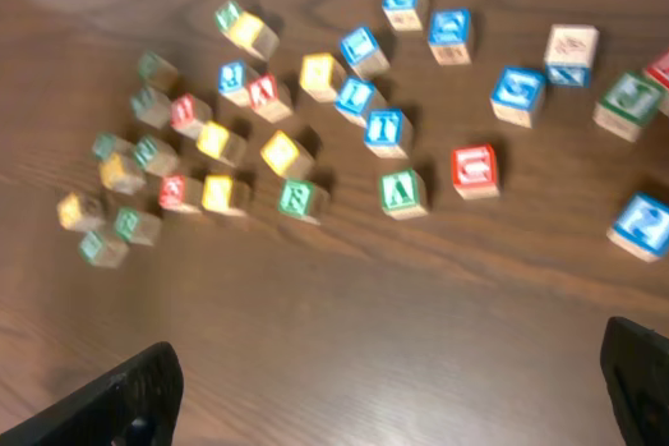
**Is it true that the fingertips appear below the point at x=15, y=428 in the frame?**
No.

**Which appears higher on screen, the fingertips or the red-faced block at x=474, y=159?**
The red-faced block at x=474, y=159.

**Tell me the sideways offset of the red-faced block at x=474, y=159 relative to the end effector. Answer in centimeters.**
Right 7.0 centimeters.

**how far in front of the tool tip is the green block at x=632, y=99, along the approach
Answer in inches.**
8.4 inches.

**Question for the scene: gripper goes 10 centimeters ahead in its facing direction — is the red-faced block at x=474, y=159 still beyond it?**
Yes.

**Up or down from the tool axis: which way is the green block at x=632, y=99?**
Up.

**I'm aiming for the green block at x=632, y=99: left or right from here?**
Right.

